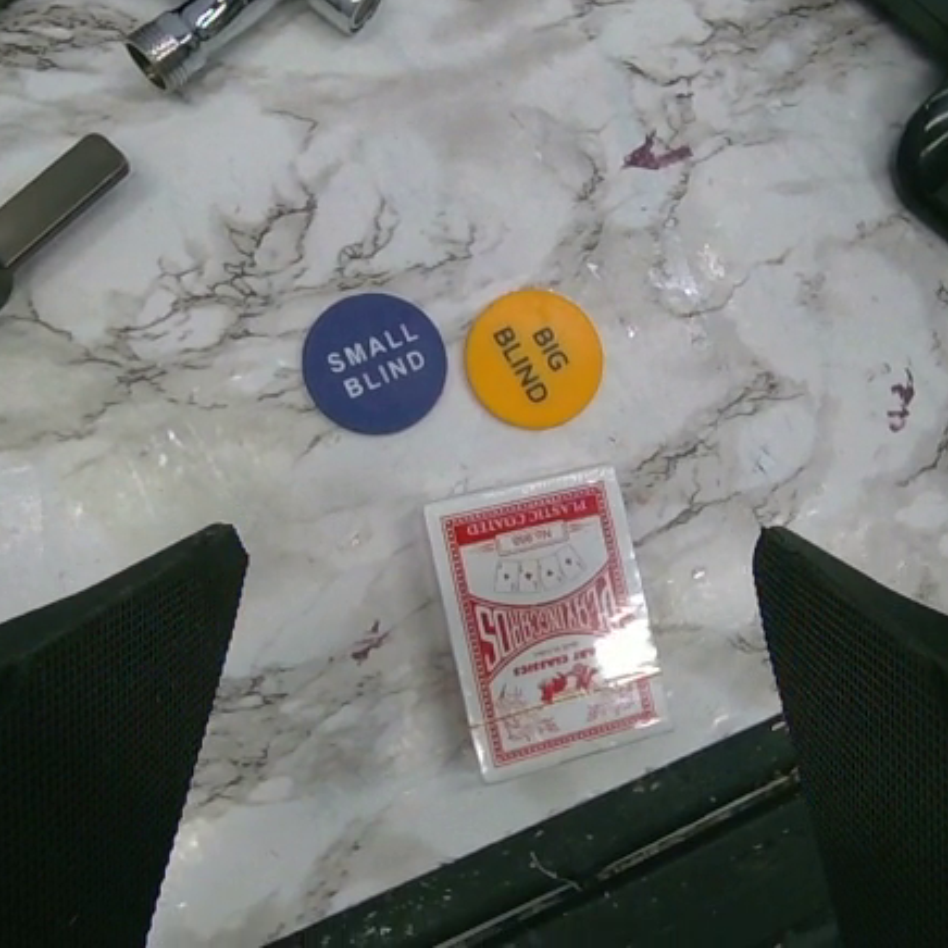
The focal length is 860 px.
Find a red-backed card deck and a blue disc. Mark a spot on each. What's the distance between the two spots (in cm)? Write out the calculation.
Red-backed card deck: at (535, 557), depth ~ 27.5 cm
Blue disc: at (377, 351), depth ~ 28.5 cm
Difference in the image plane ~ 8.6 cm
Depth difference = 28.5 - 27.5 = 1.0 cm
Distance = sqrt(difference in the image plane**2 + depth difference**2) = sqrt(8.6**2 + 1.0**2) = 8.7 cm
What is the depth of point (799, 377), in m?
0.32
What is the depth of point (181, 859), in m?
0.26
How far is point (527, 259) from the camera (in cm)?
30.4
